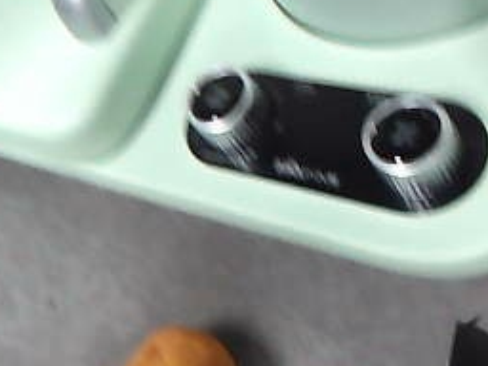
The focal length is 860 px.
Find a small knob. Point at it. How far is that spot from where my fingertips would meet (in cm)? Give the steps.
Where the fingertips would meet: at (148, 356), depth ≈ 12.3 cm
Small knob: at (412, 142), depth ≈ 32.0 cm
Forward = object depth − fingertip depth = 32.0 − 12.3 = 19.7 cm
Right of the fingertips ≈ 10.0 cm
Down from the fingertips ≈ -3.3 cm
Total distance = √(forward² + right² + down²) = √(19.7² + 10.0² + (-3.3)²) = 22.3 cm
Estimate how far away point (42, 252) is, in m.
0.48
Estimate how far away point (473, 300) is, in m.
0.35
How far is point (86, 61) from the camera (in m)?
0.41
